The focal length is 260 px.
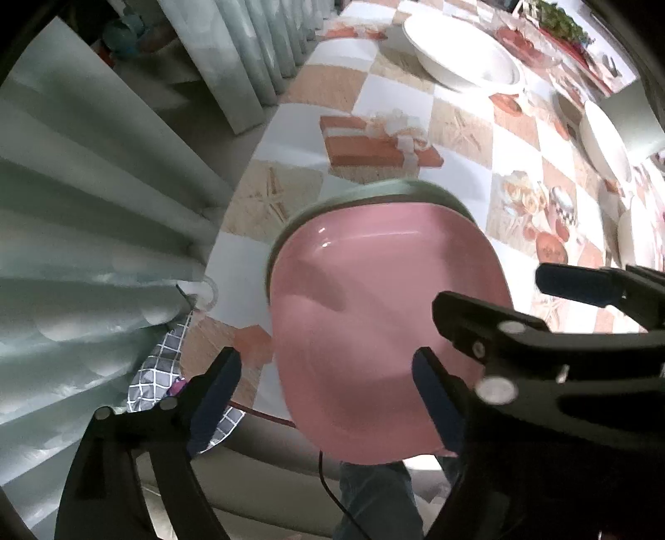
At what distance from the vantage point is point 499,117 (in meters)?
0.193

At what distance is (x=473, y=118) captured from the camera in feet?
0.637

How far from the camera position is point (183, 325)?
63.8 centimetres

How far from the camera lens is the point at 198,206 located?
2.291 feet

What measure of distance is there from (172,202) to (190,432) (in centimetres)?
64.2

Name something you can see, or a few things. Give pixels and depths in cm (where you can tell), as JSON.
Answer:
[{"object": "green plate", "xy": [374, 191], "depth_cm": 17.1}, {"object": "pink plate", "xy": [374, 325], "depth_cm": 16.9}, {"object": "grey-green curtain", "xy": [83, 207]}]

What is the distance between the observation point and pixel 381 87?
198mm

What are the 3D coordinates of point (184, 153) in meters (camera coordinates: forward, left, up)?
(0.489, 0.345, 0.309)

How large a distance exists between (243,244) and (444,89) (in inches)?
10.37

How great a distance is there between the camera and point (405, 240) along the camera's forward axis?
0.170 m

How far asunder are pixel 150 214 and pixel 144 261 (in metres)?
0.115

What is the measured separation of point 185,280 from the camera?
2.376 ft

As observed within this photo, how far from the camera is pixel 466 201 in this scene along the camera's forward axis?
0.192 meters

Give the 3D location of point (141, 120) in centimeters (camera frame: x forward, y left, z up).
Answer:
(32.3, 36.6, 31.7)

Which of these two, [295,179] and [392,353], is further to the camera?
[295,179]

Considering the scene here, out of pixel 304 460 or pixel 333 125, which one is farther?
pixel 304 460

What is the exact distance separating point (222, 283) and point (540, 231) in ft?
0.998
